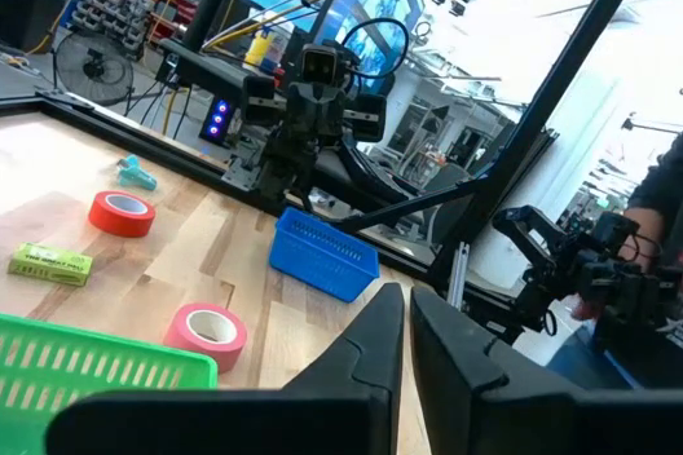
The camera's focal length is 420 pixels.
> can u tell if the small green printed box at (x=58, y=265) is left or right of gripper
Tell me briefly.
Looks like left.
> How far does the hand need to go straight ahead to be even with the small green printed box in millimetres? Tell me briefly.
239mm ahead.
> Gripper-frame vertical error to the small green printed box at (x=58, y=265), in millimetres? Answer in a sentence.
It's 101mm down in the gripper's frame.
